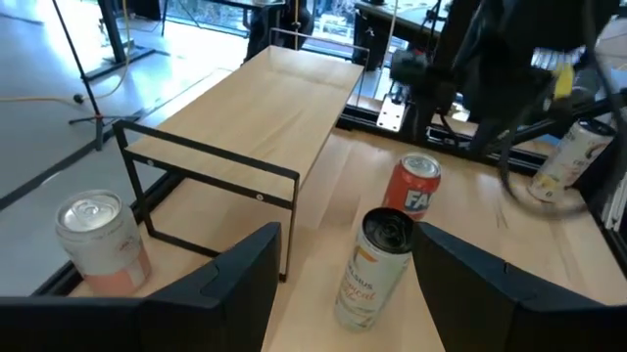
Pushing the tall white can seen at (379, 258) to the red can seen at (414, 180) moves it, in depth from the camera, farther
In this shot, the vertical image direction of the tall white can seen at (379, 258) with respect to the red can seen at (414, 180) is down.
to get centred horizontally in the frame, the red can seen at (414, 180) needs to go left.
